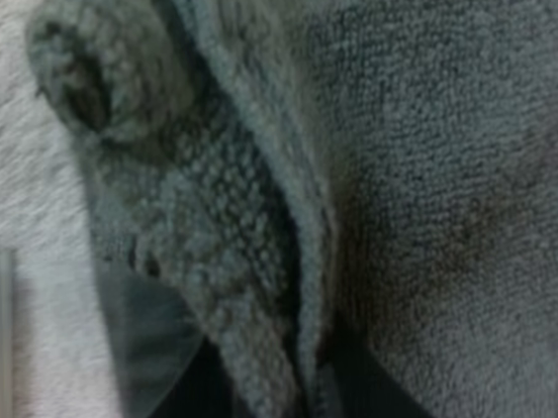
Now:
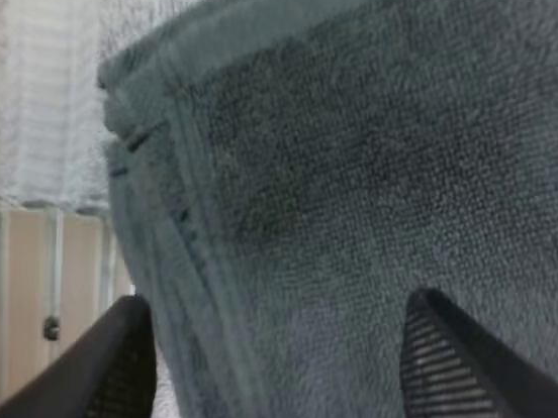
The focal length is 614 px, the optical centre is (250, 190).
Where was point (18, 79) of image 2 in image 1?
out of view
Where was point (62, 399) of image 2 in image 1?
on the gripper
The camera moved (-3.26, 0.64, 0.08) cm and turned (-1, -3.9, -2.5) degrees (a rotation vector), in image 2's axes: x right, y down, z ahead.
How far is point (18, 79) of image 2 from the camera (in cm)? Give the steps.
Match in image 1: out of view, so can't triangulate
Estimated depth ≈ 19.9 cm
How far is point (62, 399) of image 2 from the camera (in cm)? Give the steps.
Match in image 1: it moves with the camera, so can't triangulate
Estimated depth ≈ 7.3 cm
